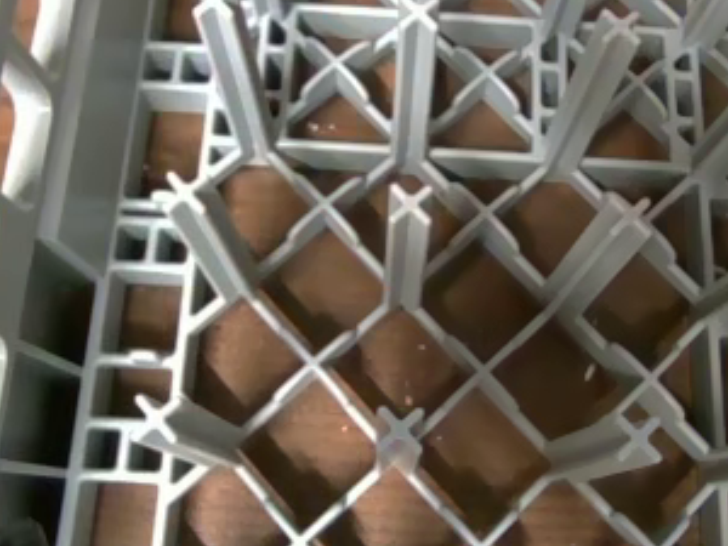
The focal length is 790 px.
**Question:** Could you estimate how far the rack pegs at (413, 229) is from the camera in inches? Roughly is fine. Tell me briefly.
**Answer:** 7 inches, roughly.

**Question:** What's the straight distance from pixel (726, 486) over to the rack pegs at (413, 229) in inches? Roughly is fine. Tell me briefly.
**Answer:** Roughly 5 inches.

**Question:** Camera distance of pixel (88, 287) in inches? Roughly is fine. Answer in a sentence.
**Answer:** I'd say 10 inches.

**Question:** I want the one farther from the camera, pixel (702, 450) or pixel (285, 37). Answer in a sentence.
**Answer:** Pixel (285, 37) lies farther out.

**Question:** What's the camera's distance to pixel (69, 319) in inches? Roughly is fine. Tell me briefly.
**Answer:** Maybe 10 inches.

**Question:** Estimate depth: pixel (552, 455). Use inches. Roughly is fine. Answer in a sentence.
**Answer:** I'd say 9 inches.

**Question:** what is distance of pixel (726, 486) to the camera
Use inches. Roughly is fine. Tell me briefly.
**Answer:** Approximately 9 inches.

